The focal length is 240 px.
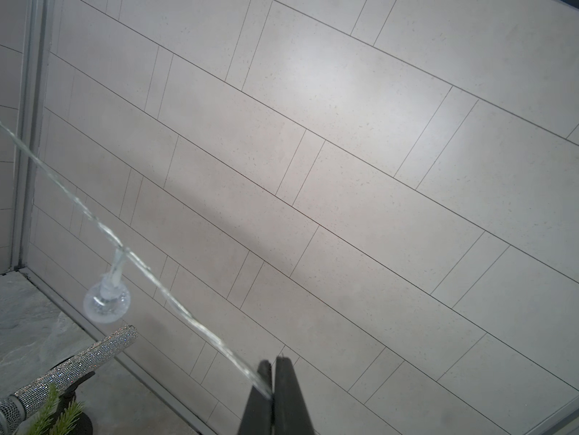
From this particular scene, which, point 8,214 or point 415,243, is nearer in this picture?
point 415,243

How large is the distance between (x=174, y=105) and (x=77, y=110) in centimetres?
27.8

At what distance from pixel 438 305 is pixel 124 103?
0.717 meters

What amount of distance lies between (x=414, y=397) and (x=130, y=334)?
0.568 meters

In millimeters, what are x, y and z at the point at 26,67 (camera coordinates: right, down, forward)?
(-604, -320, 534)

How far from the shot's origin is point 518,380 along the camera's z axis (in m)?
0.411

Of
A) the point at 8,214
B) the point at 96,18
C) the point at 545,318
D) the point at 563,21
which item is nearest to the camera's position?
the point at 563,21

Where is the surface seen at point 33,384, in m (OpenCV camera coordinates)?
(-0.367, 0.222, 0.311)

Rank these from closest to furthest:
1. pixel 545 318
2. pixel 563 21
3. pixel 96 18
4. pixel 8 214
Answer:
pixel 563 21 < pixel 545 318 < pixel 96 18 < pixel 8 214

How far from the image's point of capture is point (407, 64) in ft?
1.222

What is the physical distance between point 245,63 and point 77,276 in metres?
0.701

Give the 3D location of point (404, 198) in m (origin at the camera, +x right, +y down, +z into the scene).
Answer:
(0.183, -0.026, 0.406)

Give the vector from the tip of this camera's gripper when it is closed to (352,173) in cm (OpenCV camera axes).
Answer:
(10.9, -12.2, 32.3)

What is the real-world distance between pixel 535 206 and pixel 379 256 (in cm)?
21.8

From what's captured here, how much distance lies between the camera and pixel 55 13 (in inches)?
20.39

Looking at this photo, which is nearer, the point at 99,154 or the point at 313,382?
the point at 313,382

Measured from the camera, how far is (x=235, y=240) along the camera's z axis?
19.41 inches

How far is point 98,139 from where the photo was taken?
0.542 m

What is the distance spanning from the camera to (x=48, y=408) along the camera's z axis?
0.260 metres

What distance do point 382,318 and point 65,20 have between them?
87.3cm

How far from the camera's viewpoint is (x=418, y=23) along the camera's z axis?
0.362 m

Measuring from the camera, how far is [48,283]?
69.3 centimetres

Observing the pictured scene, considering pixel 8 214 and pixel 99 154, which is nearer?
pixel 99 154

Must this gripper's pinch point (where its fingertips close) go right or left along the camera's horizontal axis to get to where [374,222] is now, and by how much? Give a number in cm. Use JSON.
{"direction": "right", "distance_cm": 14.8}

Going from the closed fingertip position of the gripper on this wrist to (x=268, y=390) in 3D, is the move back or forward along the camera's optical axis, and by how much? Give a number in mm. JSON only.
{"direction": "back", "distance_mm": 20}

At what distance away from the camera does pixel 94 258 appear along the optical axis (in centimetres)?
61.7

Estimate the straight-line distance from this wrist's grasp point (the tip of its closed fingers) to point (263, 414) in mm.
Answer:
29
